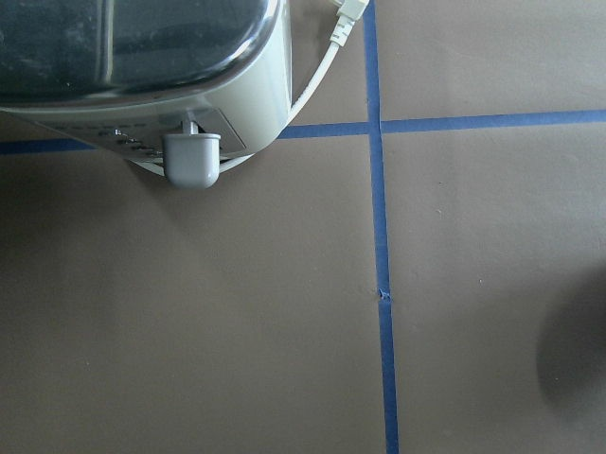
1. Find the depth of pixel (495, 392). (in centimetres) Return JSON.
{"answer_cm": 35.1}
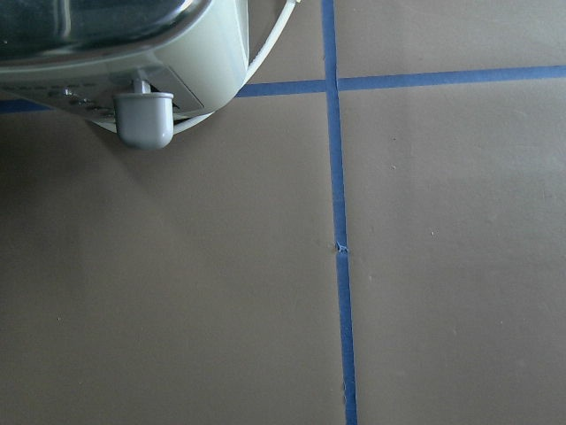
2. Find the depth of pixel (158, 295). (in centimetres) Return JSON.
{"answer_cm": 34.2}
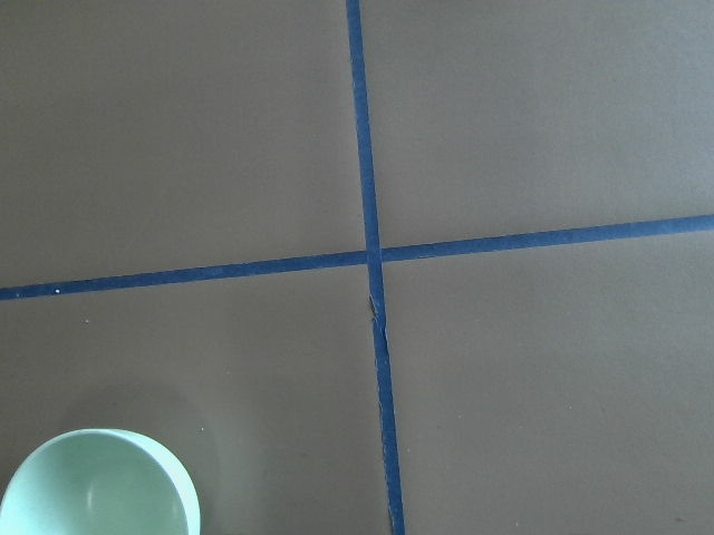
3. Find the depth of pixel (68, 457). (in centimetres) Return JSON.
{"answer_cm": 35.9}
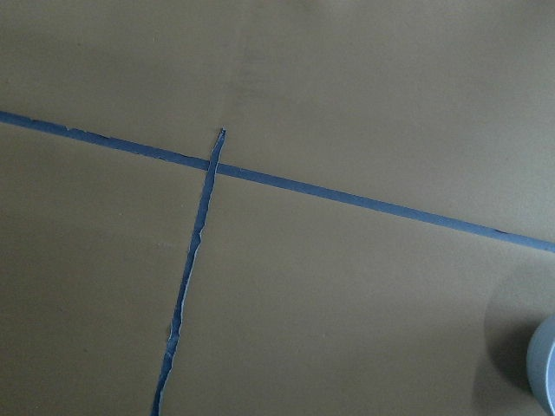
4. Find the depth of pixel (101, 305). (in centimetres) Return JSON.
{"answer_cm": 36.9}
